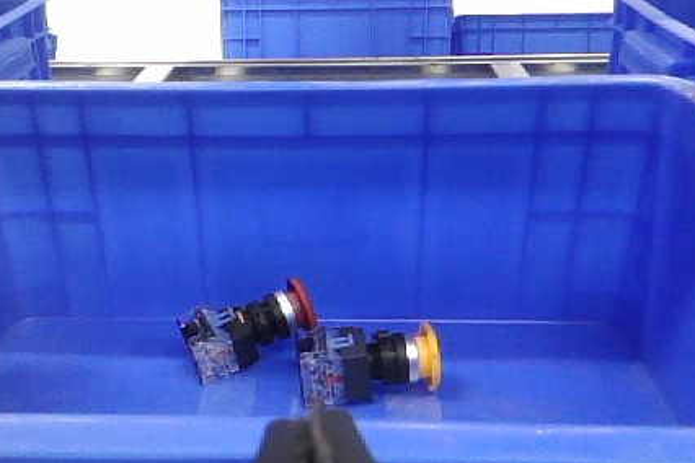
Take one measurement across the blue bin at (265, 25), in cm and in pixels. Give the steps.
Actual span ≈ 41.8 cm
Edge pixels: (223, 26), (451, 22)
Apparent span = √((451 − 223)² + (26 − 22)²) = 228 px
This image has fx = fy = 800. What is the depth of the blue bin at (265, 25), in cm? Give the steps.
Depth = focal length × actual span ÷ apparent span = 800 × 41.8 ÷ 228 = 146.7 cm
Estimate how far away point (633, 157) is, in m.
0.471
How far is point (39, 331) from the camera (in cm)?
52.8
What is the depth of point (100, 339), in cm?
51.9
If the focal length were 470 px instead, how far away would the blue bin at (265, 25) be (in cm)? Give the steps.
Depth = focal length × actual span ÷ apparent span = 470 × 41.8 ÷ 228 = 86.2 cm
